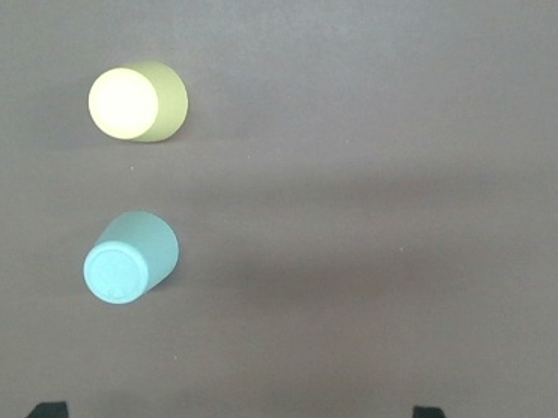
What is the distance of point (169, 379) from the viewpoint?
605mm

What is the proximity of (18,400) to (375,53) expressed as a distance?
0.509 m

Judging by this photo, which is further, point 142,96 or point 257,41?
point 257,41

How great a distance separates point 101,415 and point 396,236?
361mm

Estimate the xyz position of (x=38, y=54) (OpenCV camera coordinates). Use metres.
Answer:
(-0.225, -0.144, 0.544)

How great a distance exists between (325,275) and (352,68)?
201 mm

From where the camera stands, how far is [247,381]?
23.72 inches

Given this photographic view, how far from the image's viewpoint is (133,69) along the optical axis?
0.467m

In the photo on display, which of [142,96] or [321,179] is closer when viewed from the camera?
[142,96]

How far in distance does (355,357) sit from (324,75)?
0.925ft

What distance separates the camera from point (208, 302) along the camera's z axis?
23.11 inches

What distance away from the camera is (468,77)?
1.754 feet

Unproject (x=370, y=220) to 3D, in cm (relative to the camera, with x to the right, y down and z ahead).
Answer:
(8.9, 1.1, 56.4)

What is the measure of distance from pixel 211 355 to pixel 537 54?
16.89 inches

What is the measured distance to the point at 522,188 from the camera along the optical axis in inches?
21.78

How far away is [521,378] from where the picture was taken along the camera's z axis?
592 mm

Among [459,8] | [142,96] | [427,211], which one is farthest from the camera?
[427,211]

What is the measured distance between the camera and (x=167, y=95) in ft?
1.626

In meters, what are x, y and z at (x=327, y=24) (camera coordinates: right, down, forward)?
(0.044, -0.168, 0.530)

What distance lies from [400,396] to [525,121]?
30.1 centimetres

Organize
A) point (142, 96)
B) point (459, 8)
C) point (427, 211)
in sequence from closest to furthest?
1. point (142, 96)
2. point (459, 8)
3. point (427, 211)

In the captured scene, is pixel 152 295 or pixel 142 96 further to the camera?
pixel 152 295

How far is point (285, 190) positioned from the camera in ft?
1.842
